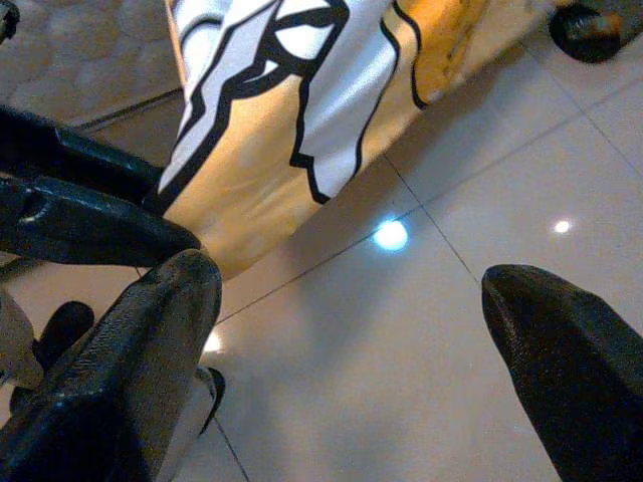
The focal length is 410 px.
[INFO] depth at the spot at pixel (46, 34): 15.1 inches
[INFO] closer: the spot at pixel (247, 185) or the spot at pixel (80, 65): the spot at pixel (247, 185)
[INFO] spatial distance the spot at pixel (407, 462) to the spot at pixel (247, 185): 26.4 inches
[INFO] nearer of the spot at pixel (342, 413) and the spot at pixel (504, 306): the spot at pixel (504, 306)
[INFO] camera-to-spot at pixel (611, 79) distance: 38.8 inches
[INFO] the spot at pixel (80, 65) ↔ the spot at pixel (342, 413) distance: 23.9 inches
[INFO] viewer distance to the spot at pixel (407, 462): 26.5 inches
